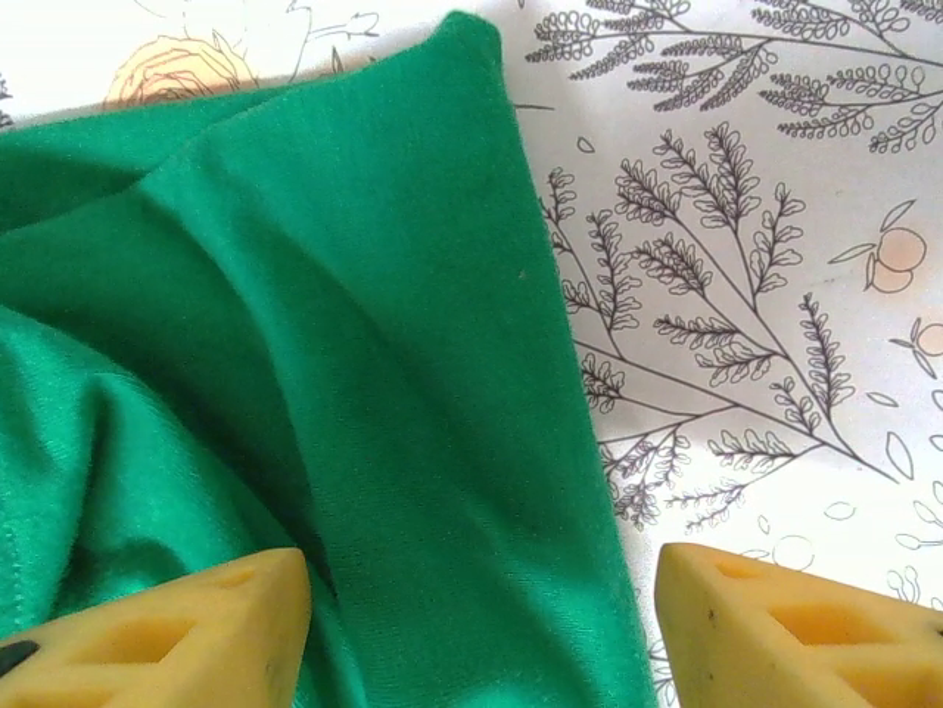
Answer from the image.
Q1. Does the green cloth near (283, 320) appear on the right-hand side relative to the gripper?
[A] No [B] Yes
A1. [A] No

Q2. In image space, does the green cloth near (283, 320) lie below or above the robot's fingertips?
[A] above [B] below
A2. [A] above

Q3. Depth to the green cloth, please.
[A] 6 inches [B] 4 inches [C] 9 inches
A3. [B] 4 inches

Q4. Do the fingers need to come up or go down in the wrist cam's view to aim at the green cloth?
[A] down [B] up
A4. [B] up

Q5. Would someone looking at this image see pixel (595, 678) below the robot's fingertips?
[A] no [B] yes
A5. [B] yes

